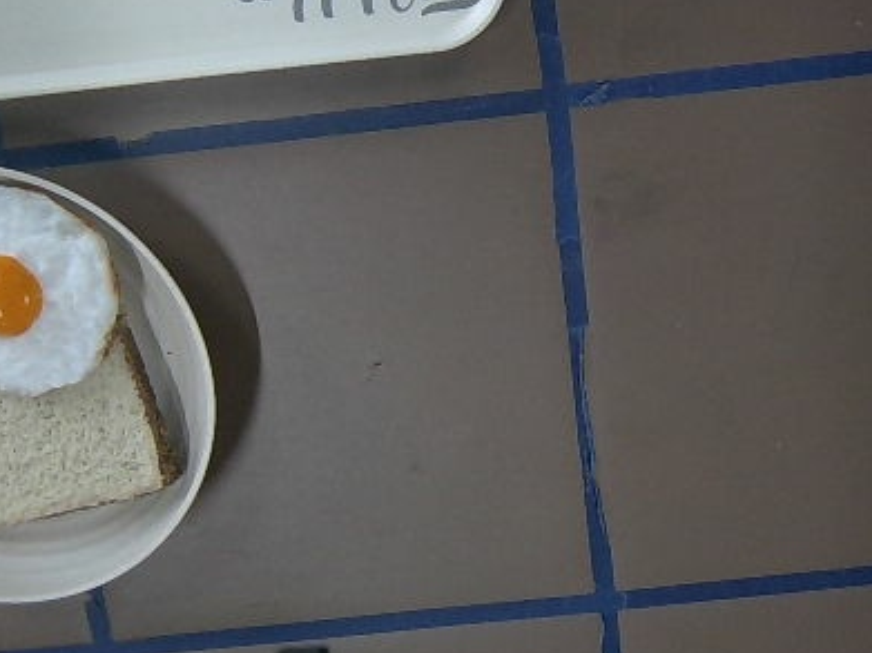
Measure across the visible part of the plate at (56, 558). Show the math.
Actual size ~ 19.2 cm
Edge pixels: (31, 177), (31, 600)
Apparent size = 600 - 177 = 423 px
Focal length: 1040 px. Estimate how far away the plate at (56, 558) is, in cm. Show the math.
Depth = focal length * actual size / apparent size = 1040 * 19.2 / 423 = 47.2 cm
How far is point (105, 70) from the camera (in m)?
0.436
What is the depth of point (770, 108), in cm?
44.3
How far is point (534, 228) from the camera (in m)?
0.455
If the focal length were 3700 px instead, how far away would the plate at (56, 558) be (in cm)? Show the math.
Depth = focal length * actual size / apparent size = 3700 * 19.2 / 423 = 167.9 cm
